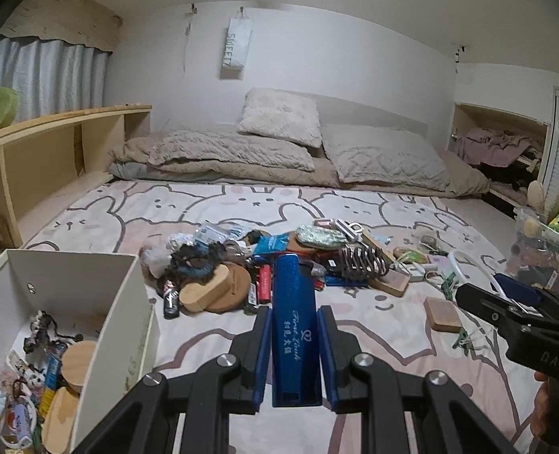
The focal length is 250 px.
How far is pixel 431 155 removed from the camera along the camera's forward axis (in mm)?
1102

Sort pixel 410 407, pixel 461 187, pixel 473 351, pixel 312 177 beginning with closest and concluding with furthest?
pixel 410 407
pixel 473 351
pixel 312 177
pixel 461 187

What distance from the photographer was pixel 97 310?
0.24 metres

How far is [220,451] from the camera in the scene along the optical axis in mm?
38

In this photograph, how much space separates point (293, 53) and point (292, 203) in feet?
3.06

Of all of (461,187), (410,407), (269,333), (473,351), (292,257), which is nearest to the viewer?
(410,407)

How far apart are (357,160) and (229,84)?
783mm

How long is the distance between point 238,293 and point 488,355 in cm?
42.6

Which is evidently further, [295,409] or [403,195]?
[403,195]

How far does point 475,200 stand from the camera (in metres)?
1.08

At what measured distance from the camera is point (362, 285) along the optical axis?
423mm

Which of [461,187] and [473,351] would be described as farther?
[461,187]

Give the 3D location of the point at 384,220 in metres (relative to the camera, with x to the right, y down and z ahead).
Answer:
(0.330, -0.025, 0.726)

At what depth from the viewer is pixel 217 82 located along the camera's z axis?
112.8 centimetres

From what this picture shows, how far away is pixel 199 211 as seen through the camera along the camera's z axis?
668mm

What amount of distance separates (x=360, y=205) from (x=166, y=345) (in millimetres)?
741

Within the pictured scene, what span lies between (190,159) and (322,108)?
0.81m

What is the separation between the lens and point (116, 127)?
84.0 cm

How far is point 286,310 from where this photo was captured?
0.11 metres

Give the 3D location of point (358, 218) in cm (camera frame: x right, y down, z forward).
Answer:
(23.6, -2.9, 71.3)

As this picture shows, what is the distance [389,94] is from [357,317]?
1.42 metres

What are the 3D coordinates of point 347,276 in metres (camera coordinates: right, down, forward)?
(0.121, 0.087, 0.418)

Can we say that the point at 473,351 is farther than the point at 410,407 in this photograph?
Yes
